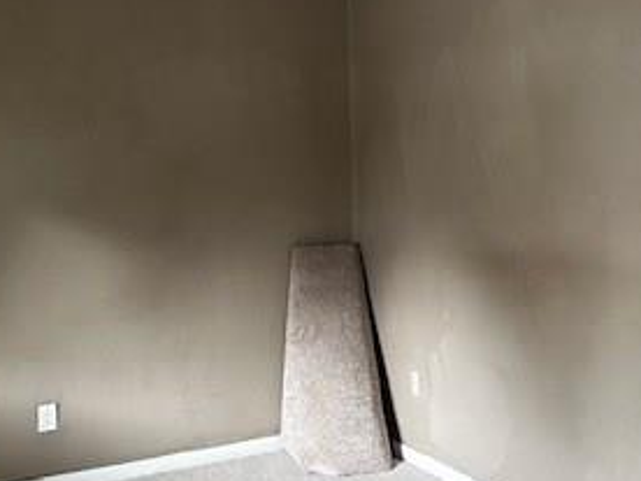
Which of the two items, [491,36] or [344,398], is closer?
[491,36]

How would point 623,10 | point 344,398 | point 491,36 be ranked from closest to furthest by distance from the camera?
point 623,10 → point 491,36 → point 344,398

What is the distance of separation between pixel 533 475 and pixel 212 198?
190cm

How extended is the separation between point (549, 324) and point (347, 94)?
5.80ft

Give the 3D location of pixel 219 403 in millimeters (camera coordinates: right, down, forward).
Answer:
(-459, 748, 5062)

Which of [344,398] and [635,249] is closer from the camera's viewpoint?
[635,249]

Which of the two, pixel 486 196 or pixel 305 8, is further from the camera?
pixel 305 8

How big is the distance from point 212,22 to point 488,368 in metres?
1.98

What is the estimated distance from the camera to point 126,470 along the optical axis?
192 inches

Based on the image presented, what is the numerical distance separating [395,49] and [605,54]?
140 centimetres

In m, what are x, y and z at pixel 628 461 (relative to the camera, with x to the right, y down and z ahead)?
(1.06, 0.76, 3.66)

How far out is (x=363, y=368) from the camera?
16.4ft

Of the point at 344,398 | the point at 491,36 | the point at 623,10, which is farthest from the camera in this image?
the point at 344,398

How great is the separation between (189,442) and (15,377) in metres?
0.85

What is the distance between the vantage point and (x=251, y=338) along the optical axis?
5115 millimetres

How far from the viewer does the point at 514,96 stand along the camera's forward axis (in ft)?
13.4

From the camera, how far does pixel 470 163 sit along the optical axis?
438cm

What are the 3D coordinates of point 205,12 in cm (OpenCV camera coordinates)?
(-51, -103, 487)

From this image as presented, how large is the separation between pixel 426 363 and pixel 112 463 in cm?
144

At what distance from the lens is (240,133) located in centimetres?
500

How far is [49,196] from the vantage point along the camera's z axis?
4.62 metres

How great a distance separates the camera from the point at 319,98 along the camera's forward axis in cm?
517

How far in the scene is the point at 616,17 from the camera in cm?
353
